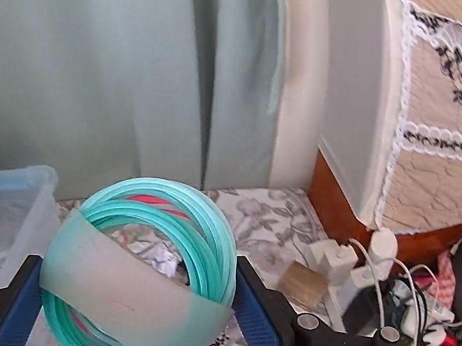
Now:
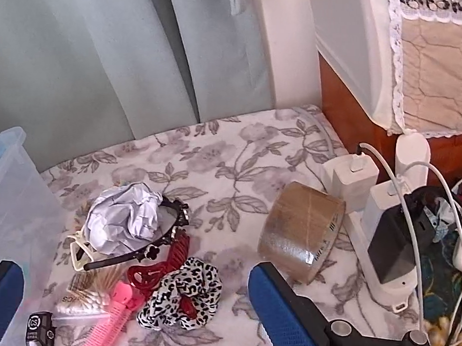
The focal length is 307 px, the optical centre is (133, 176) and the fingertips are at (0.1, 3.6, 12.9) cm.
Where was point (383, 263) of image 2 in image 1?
[354, 326]
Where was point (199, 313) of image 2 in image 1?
out of view
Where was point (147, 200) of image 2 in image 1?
[168, 259]
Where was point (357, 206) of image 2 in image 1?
[337, 282]
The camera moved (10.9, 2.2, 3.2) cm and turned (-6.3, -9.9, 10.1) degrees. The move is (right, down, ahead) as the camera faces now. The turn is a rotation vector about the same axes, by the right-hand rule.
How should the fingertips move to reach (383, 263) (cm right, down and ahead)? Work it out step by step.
In image 1: (354, 326)
Lens distortion: too large to triangulate
Depth ≈ 18.3 cm
Right of the camera ≈ 20.7 cm
Down from the camera ≈ 7.2 cm
Offset = (right, down, depth) − fingertips = (20.7, 7.2, 18.3) − (0.1, 3.6, 12.9) = (20.6, 3.6, 5.4) cm
Would closing now pinch that exact spot? no
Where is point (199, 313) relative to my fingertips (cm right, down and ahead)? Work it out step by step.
In image 1: out of view, so can't triangulate
Depth ≈ 26.9 cm
Right of the camera ≈ 6.4 cm
Down from the camera ≈ 13.1 cm
Offset = (right, down, depth) − fingertips = (6.4, 13.1, 26.9) − (0.1, 3.6, 12.9) = (6.3, 9.5, 14.0) cm
Would closing now pinch that exact spot? no
